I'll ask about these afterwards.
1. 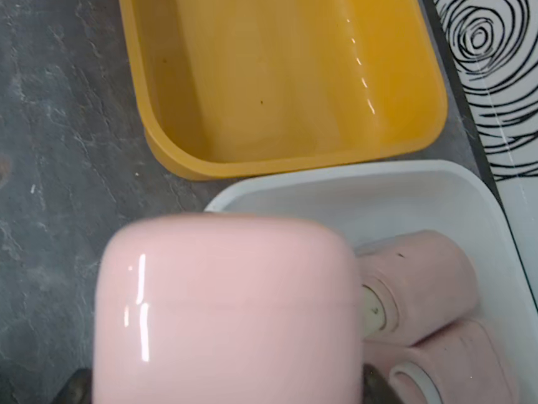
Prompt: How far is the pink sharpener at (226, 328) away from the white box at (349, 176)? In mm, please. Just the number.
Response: 221

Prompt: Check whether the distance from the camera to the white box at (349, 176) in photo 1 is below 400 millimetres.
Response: yep

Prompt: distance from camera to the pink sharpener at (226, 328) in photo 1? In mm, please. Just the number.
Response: 81

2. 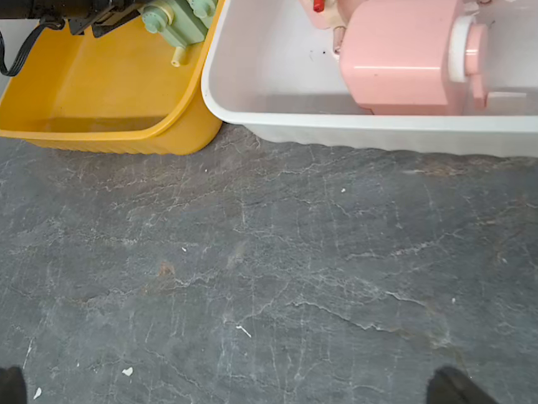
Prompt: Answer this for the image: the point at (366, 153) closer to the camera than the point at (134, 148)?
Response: yep

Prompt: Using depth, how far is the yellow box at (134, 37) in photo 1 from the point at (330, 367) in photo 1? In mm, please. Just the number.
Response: 226

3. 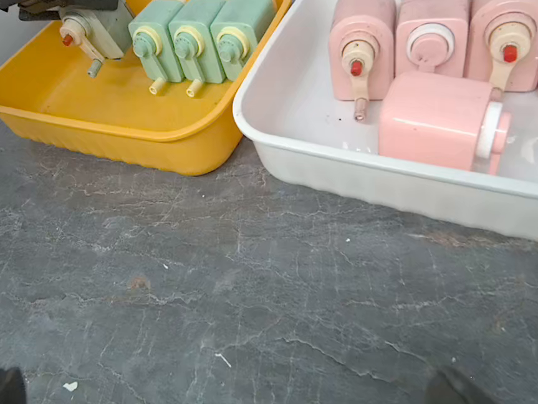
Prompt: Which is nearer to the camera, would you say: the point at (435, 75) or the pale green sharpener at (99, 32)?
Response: point at (435, 75)

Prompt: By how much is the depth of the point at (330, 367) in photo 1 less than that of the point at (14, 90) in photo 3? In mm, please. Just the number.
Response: 416

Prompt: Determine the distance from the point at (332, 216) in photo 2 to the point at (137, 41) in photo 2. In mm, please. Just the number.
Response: 359

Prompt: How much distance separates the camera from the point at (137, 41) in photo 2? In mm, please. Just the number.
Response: 518

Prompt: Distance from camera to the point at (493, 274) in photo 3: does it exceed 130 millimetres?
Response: yep

